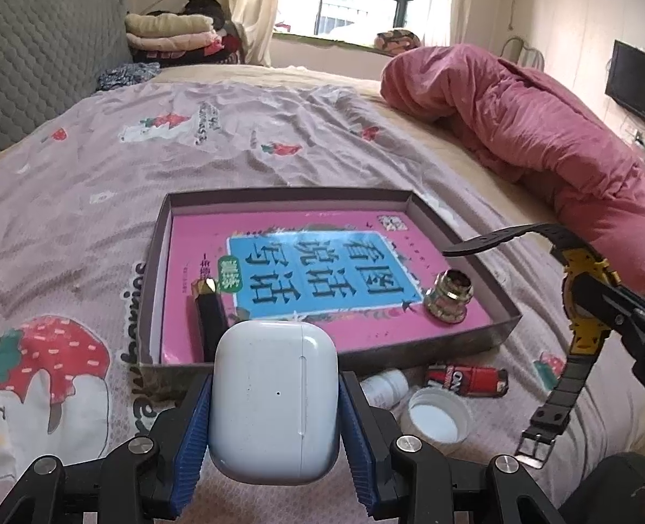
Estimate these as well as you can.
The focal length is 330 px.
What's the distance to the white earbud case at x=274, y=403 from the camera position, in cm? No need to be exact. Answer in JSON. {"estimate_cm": 10}
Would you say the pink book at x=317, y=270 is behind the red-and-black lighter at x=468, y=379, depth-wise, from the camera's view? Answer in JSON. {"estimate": true}
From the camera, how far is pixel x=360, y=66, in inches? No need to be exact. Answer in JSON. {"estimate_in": 106}
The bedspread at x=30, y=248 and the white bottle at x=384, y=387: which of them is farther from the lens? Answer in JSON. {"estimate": "bedspread"}
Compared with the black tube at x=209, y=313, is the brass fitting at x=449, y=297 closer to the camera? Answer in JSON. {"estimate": false}
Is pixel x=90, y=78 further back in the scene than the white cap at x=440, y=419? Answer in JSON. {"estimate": true}
